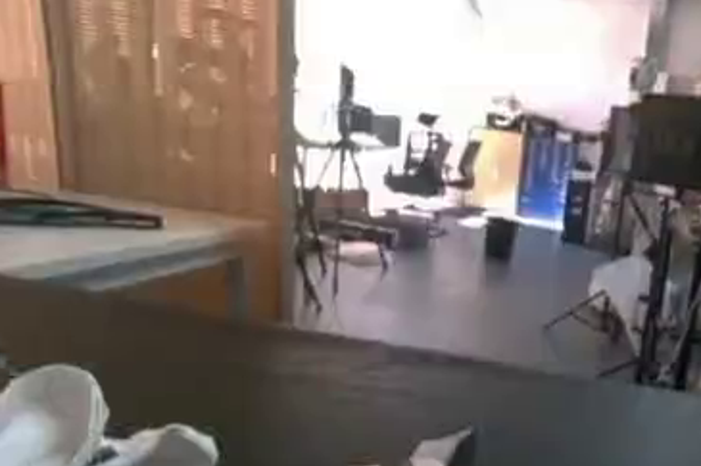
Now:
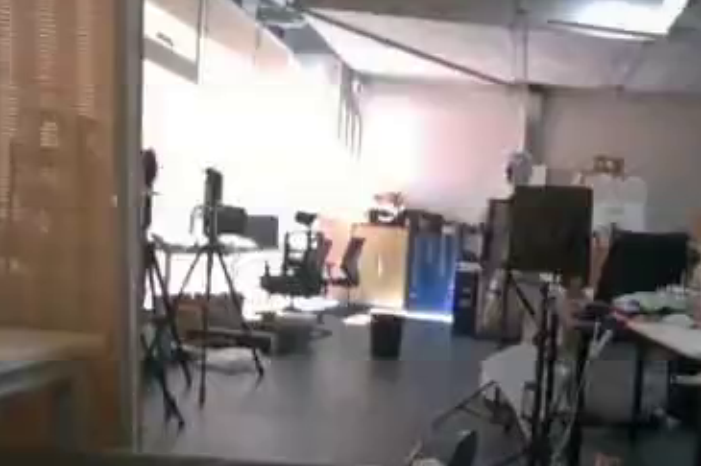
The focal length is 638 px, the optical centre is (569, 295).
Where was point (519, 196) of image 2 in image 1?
[644, 104]
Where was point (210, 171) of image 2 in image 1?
[344, 70]
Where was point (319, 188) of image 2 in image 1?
[442, 90]
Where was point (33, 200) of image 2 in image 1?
[203, 96]
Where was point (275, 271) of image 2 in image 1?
[398, 170]
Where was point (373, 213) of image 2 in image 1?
[490, 117]
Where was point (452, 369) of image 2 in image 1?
[562, 275]
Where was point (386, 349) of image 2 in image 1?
[499, 252]
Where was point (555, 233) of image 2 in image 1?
[682, 144]
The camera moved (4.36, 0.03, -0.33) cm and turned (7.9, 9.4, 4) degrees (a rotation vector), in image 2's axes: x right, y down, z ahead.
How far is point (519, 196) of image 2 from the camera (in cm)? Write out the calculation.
Match in image 1: (644, 104)
Lens distortion: small
Without the rotation = (644, 104) rotated by (-7.9, -9.4, -4) degrees = (528, 196)
Disparity in x = 528 − 519 = 9 px, too small to triangulate
Depth by eye ≈ 233.7 cm
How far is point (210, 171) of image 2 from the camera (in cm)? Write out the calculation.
Match in image 1: (344, 70)
Lens distortion: small
Without the rotation = (344, 70) rotated by (-7.9, -9.4, -4) degrees = (216, 172)
Disparity in x = 216 − 210 = 6 px, too small to triangulate
Depth by eye ≈ 359.3 cm
